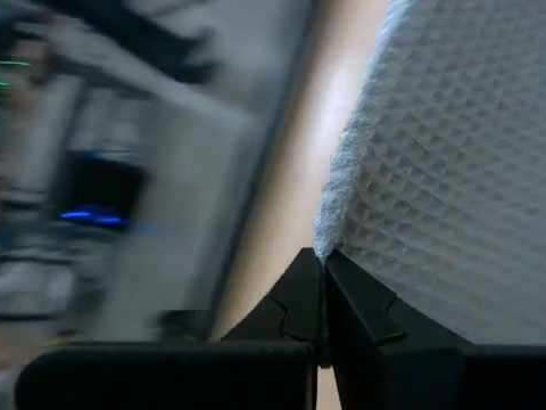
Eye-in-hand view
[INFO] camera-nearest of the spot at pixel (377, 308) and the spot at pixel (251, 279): spot at pixel (377, 308)
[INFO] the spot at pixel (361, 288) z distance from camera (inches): 3.0
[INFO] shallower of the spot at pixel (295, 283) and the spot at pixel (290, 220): spot at pixel (295, 283)
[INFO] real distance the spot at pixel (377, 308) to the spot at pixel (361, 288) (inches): 0.4
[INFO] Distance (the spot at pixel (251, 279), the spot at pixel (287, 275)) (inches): 10.5
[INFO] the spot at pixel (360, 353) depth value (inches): 2.6
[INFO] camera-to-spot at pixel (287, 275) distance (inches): 3.4
